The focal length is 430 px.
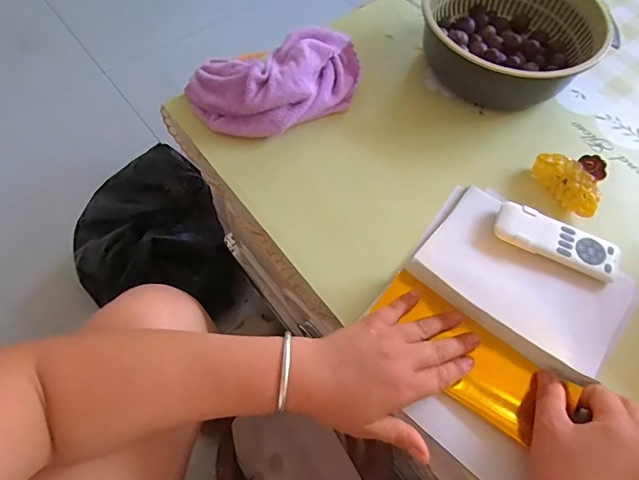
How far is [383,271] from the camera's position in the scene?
17.31 inches

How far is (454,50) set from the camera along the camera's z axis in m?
0.527

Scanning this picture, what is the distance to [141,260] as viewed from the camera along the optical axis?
745 mm

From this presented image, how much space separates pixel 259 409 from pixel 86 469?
0.155 meters

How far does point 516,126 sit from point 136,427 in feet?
1.737

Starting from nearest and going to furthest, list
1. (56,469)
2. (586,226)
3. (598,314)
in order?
(56,469), (598,314), (586,226)

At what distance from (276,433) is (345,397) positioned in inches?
14.48

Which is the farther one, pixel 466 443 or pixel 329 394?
pixel 466 443

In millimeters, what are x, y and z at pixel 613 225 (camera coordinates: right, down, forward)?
(327, -16, 474)

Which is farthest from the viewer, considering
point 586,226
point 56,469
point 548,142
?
point 548,142

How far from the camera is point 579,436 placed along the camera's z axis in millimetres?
312

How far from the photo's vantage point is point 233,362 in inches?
13.10

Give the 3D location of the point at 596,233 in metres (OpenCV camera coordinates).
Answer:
(0.304, -0.007, 0.469)

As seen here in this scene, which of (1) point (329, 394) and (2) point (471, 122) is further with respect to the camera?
(2) point (471, 122)

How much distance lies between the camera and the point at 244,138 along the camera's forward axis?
0.500m

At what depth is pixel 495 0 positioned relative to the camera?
60.1cm

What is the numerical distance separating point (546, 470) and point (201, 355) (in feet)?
0.888

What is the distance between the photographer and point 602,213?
479mm

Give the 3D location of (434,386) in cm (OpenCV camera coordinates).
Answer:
(9.4, 12.0, 34.9)

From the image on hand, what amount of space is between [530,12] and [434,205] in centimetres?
35.5

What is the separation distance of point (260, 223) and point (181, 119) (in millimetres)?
187

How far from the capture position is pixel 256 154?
0.492m

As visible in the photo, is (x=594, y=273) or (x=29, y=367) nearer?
(x=29, y=367)
